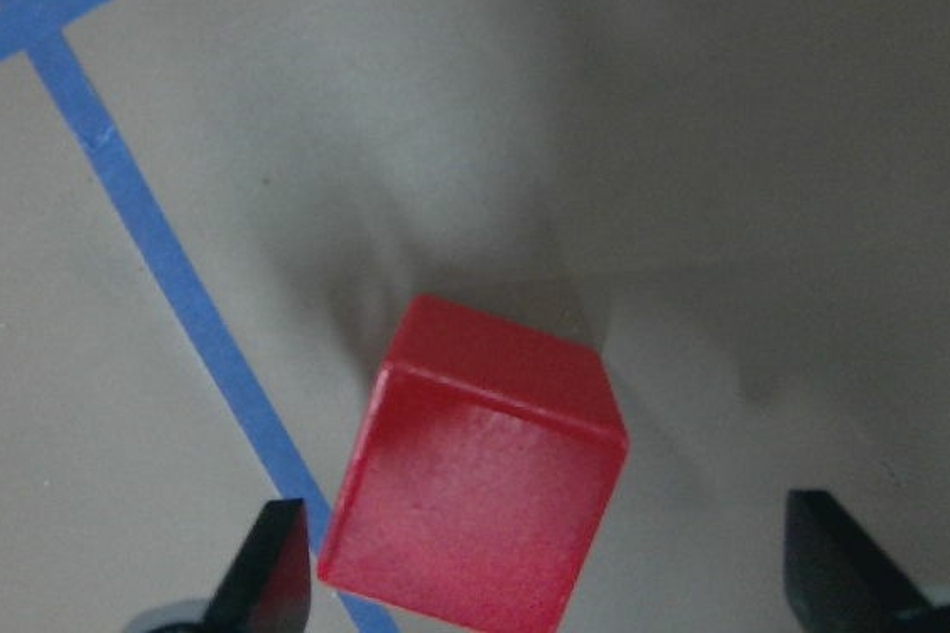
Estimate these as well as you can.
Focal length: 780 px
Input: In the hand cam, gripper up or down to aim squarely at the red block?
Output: In the picture, up.
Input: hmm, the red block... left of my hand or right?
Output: I'm going with left.
